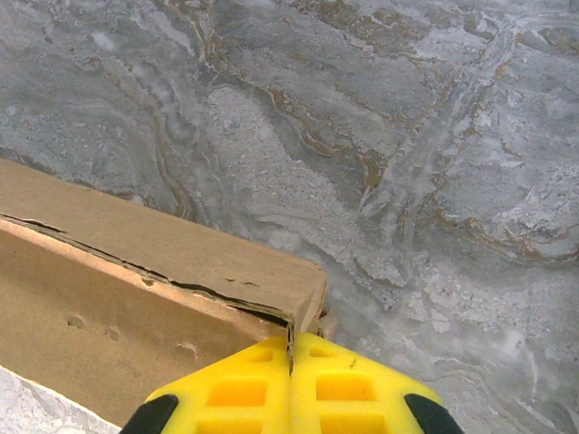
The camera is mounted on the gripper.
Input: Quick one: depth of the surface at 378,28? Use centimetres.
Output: 31.0 centimetres or so.
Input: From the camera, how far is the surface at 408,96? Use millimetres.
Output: It's 293 millimetres away.
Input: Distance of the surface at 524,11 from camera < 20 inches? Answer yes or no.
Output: yes
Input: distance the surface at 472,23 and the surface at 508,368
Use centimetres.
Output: roughly 26.4 centimetres
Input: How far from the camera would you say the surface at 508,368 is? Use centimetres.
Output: 23.9 centimetres from the camera.
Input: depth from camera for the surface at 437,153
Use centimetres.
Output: The camera is 27.9 centimetres from the surface at 437,153.
